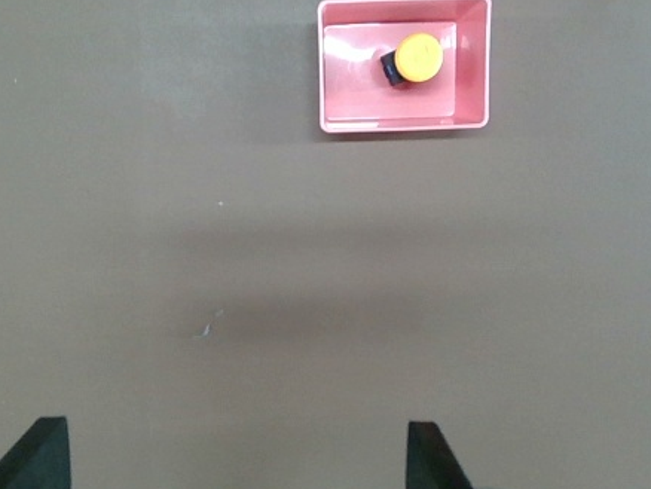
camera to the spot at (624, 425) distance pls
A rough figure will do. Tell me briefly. It's 65 centimetres away.
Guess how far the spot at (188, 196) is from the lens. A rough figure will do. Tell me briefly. Its depth is about 56 centimetres.
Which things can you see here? A tray, a round-topped object and two gripper fingers
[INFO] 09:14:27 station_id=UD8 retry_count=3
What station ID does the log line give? UD8
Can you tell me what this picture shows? A pink tray holding a small yellow and black object sits on a plain grey-brown surface, with two dark gripper fingers at the bottom edge.
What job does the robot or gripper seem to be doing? It seems to be picking up or placing a small object in a tray.
